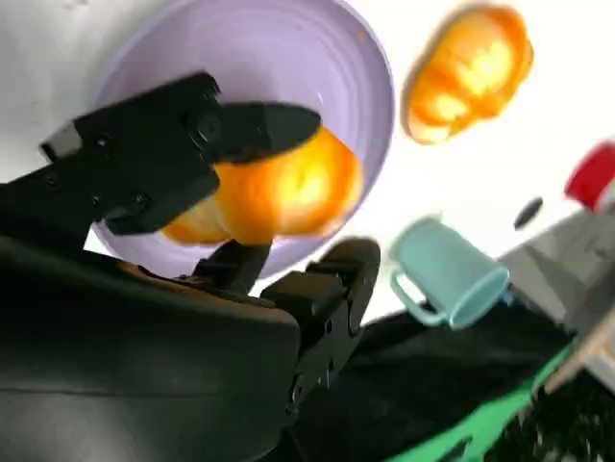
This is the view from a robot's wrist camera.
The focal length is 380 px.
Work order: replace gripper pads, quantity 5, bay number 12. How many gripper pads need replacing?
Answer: The work order calls for 5 gripper pads to be replaced.
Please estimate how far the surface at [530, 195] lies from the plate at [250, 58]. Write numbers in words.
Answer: forty-six centimetres
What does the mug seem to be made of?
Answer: Ceramic
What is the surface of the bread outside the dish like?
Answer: It has a ridged, shiny, golden-brown surface.
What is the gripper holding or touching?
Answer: The gripper is closing around a golden-brown piece of bread over the purple dish.
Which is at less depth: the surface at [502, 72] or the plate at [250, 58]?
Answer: the plate at [250, 58]
